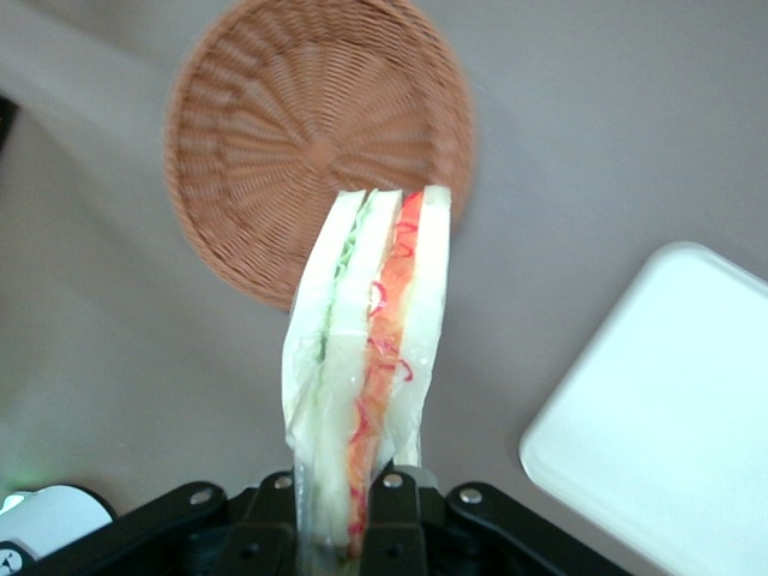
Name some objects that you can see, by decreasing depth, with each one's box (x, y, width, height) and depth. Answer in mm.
- brown wicker basket: [166, 0, 308, 310]; 459 mm
- white tray: [521, 244, 247, 332]; 434 mm

